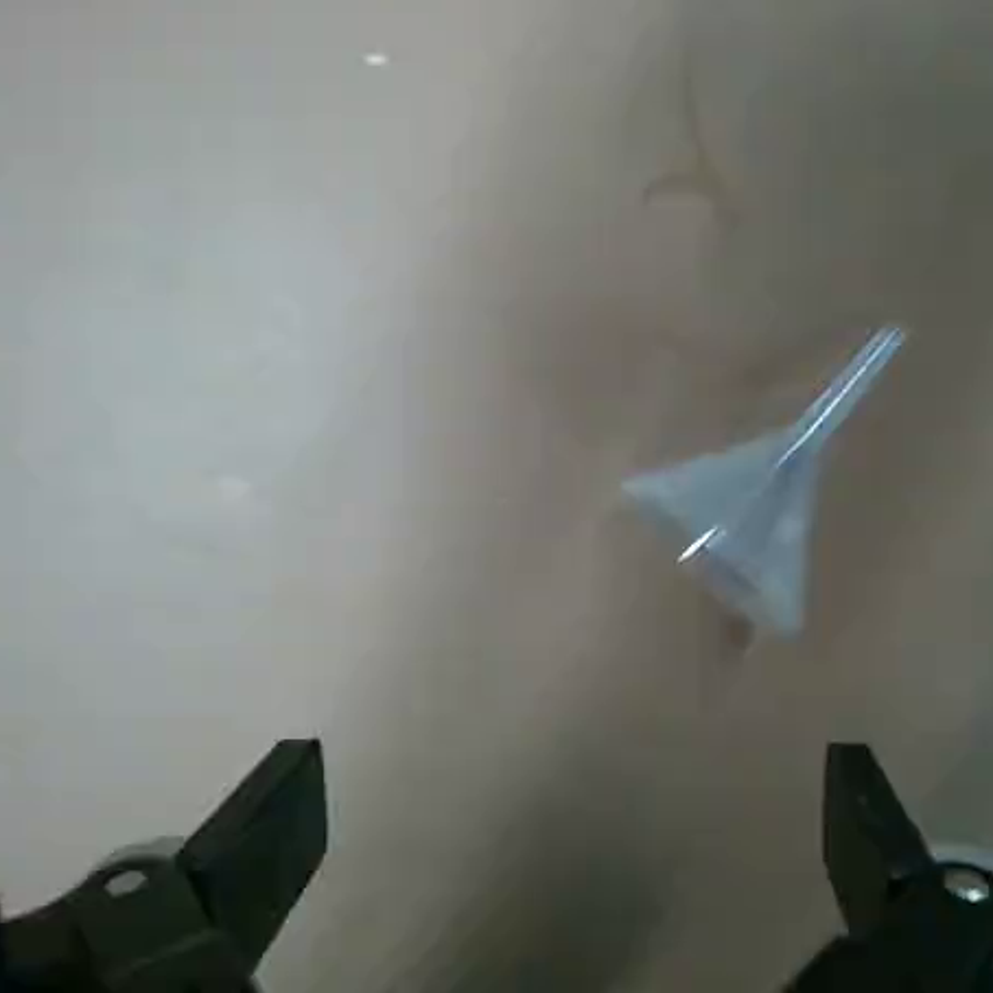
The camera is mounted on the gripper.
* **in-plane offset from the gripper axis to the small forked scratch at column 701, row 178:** Right 3.5 cm and up 14.8 cm.
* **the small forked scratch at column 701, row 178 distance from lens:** 34.2 cm.
